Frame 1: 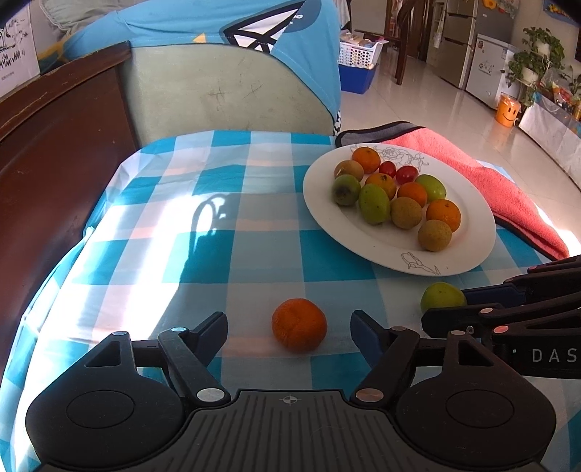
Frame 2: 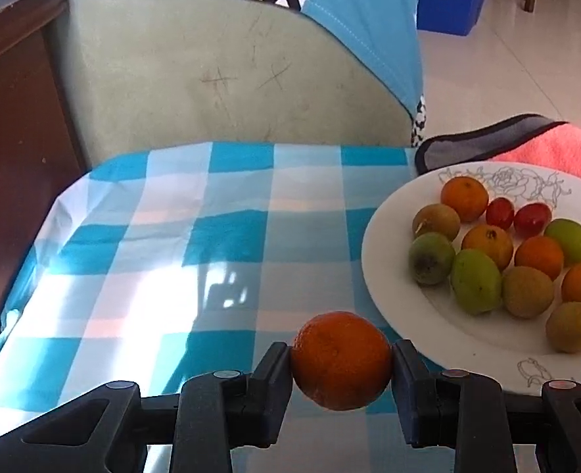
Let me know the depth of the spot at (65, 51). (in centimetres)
The spot at (65, 51) is at a depth of 38.1 cm.

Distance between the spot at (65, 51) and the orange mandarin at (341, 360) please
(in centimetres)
The vector from the spot at (65, 51) to the orange mandarin at (341, 360) has a length of 38.4 cm.

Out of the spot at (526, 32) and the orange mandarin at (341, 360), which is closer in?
Comparing the spot at (526, 32) with the orange mandarin at (341, 360), the nearer to the camera is the orange mandarin at (341, 360).

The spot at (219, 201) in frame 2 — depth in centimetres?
Looking through the camera, the spot at (219, 201) in frame 2 is about 37.8 cm away.

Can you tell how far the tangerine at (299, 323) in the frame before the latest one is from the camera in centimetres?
Along the camera's viewing axis, the tangerine at (299, 323) in the frame before the latest one is 15.2 cm out.

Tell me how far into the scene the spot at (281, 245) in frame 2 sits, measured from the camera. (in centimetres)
Relative to the camera, the spot at (281, 245) in frame 2 sits at a depth of 32.6 cm.

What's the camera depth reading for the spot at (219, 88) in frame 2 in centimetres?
The photo places the spot at (219, 88) in frame 2 at a depth of 40.1 cm.

